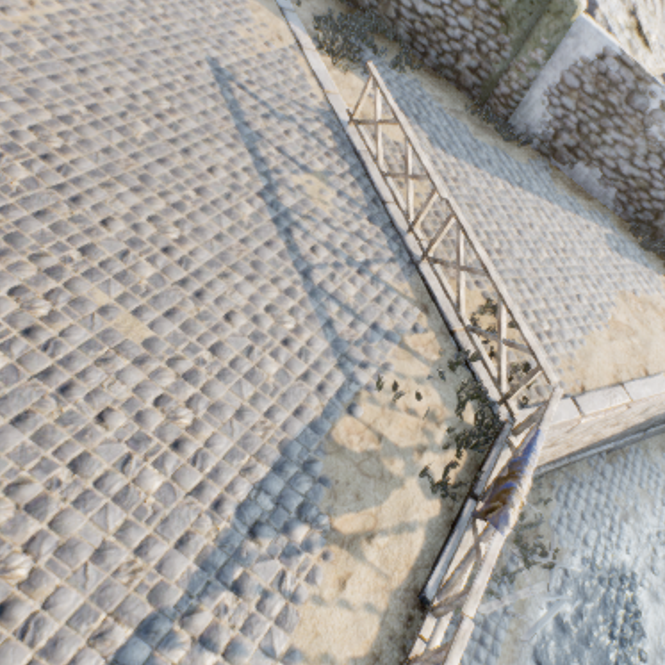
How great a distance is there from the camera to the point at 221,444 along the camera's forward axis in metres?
6.71

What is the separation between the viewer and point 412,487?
7164mm

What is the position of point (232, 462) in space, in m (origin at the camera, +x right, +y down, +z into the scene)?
(-1.05, 1.46, 6.63)

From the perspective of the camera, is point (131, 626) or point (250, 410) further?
point (250, 410)

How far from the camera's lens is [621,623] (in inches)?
420

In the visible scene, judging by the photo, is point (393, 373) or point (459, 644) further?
point (393, 373)

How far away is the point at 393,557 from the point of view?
21.5 feet

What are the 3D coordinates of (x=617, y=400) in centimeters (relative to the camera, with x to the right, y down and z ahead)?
(503, 120, 933)

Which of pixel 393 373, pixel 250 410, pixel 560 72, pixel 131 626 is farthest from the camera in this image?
pixel 560 72

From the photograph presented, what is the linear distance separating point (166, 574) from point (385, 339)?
13.9ft

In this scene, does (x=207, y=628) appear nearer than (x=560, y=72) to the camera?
Yes

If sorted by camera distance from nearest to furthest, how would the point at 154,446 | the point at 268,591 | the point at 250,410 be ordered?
1. the point at 268,591
2. the point at 154,446
3. the point at 250,410

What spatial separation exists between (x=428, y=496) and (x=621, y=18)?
13841mm

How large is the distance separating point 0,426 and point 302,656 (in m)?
3.67

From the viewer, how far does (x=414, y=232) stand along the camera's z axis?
9.87 meters

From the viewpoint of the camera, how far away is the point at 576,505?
12046 millimetres

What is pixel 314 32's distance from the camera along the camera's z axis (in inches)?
522

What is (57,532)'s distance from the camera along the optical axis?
18.8 ft

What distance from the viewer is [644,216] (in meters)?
13.5

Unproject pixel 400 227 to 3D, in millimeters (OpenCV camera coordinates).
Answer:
(1262, -1861, 10113)

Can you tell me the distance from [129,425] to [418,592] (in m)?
3.67

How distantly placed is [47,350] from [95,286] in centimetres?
103

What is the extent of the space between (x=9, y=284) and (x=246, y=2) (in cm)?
895
